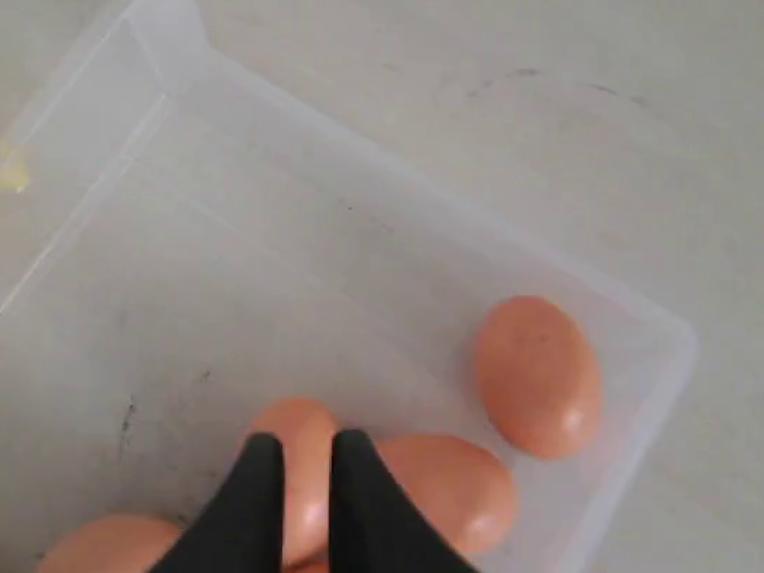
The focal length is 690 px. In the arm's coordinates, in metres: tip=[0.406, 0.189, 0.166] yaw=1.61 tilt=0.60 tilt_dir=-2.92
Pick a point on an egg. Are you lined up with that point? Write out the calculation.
Egg: pixel (304, 418)
Where the gripper would land, going straight down: (349, 470)
Offset right in the image ~ -0.015 m
Offset up in the image ~ 0.018 m
Image right, in the arm's axes = (cos(yaw), sin(yaw)) = (cos(1.61), sin(1.61)) = (-0.039, 0.999)
Image up, in the arm's axes = (-sin(yaw), cos(yaw)) = (-0.999, -0.039)
Move = offset right * image right + offset up * image up = -0.015 * (-0.039, 0.999) + 0.018 * (-0.999, -0.039) = (-0.017, -0.016) m
Target = tip + move = (0.406, 0.189) + (-0.017, -0.016) = (0.389, 0.173) m
Distance to move = sqrt((-0.017)**2 + (-0.016)**2) = 0.023 m
Lined up (within 0.02 m)? 0.023 >= 0.02, so no
